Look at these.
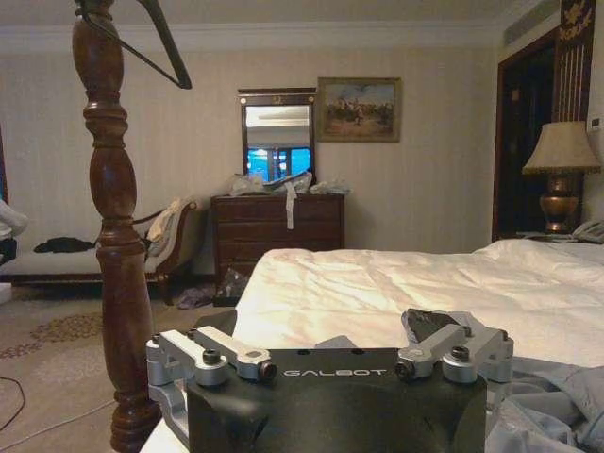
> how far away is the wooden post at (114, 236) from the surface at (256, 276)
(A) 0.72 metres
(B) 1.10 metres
A
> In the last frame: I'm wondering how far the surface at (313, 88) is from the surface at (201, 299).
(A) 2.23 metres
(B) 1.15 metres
A
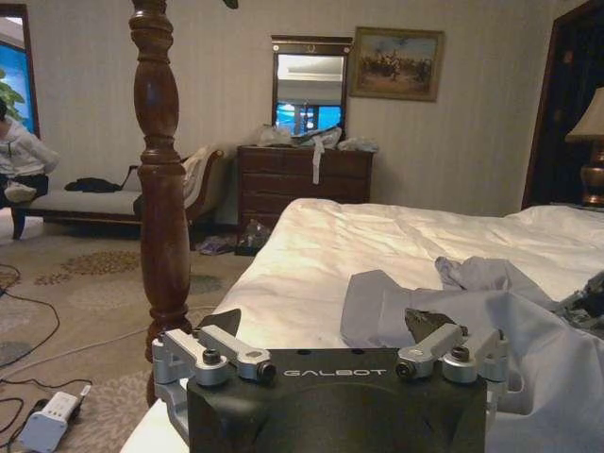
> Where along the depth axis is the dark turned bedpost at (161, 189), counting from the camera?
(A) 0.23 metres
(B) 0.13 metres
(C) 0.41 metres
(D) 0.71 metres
D
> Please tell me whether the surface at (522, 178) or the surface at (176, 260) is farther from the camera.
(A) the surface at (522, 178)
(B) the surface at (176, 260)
A
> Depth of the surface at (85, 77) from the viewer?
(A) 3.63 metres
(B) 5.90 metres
A
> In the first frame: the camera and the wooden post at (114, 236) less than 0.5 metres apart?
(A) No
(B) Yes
A
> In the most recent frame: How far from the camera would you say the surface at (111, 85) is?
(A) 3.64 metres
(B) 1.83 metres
A
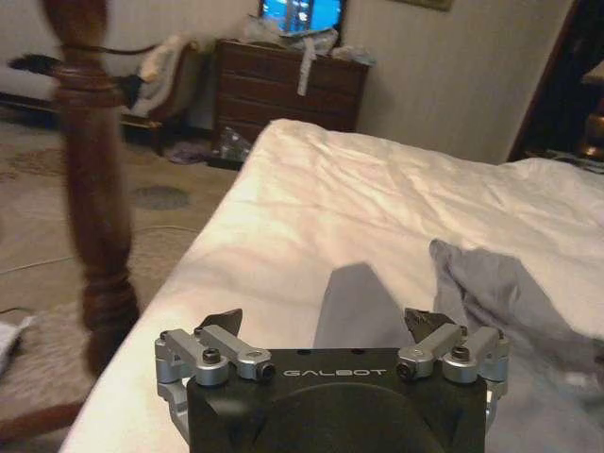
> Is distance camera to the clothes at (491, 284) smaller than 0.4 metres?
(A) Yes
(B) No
B
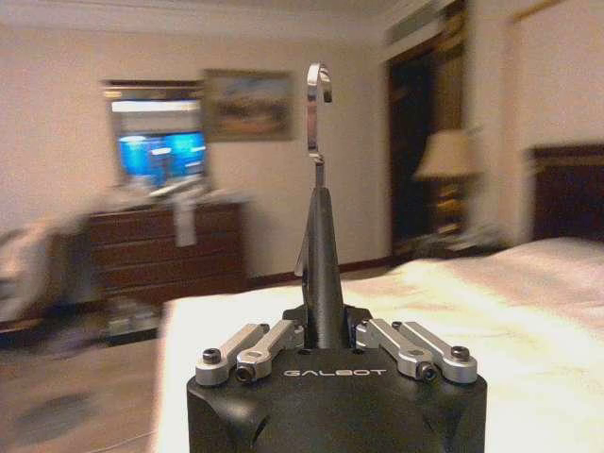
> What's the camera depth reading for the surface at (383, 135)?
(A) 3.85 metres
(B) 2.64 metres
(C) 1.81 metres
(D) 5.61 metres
A
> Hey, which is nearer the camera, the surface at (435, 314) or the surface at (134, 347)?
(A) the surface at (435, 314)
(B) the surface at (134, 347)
A
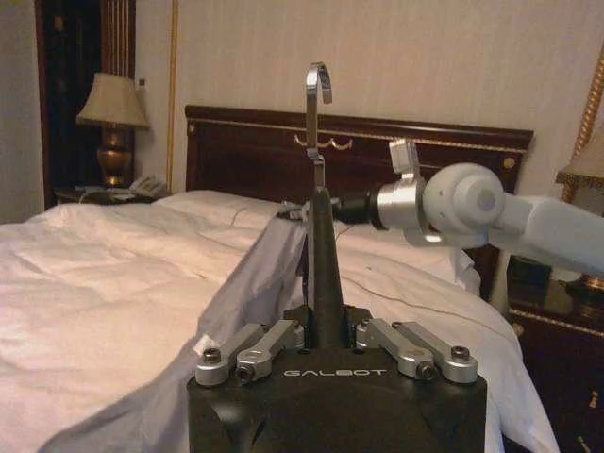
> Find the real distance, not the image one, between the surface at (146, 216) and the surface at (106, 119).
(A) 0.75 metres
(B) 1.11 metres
B
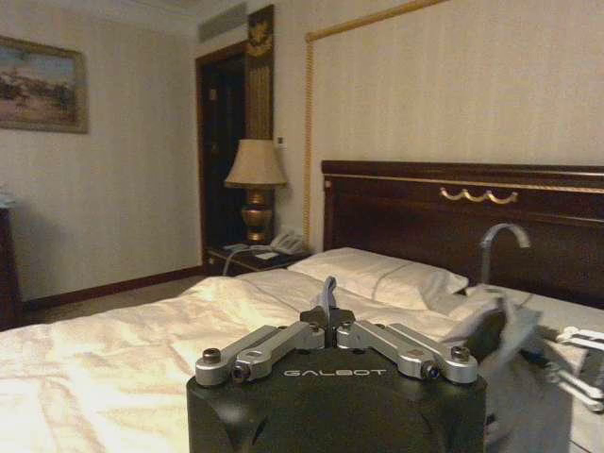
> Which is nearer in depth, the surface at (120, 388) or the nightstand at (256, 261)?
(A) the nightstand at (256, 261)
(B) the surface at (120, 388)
B
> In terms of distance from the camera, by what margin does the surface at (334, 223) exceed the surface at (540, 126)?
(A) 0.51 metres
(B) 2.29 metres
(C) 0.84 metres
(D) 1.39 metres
C
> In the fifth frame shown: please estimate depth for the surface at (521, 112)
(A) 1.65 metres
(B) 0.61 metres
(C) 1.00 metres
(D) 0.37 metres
A
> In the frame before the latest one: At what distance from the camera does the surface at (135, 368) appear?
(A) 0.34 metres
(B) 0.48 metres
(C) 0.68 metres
C
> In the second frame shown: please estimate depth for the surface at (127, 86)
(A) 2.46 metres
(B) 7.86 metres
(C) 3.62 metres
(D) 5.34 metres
C
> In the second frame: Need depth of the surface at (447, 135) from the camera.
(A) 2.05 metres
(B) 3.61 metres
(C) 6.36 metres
B
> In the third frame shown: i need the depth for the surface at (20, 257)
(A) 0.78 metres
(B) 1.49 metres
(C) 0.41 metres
B
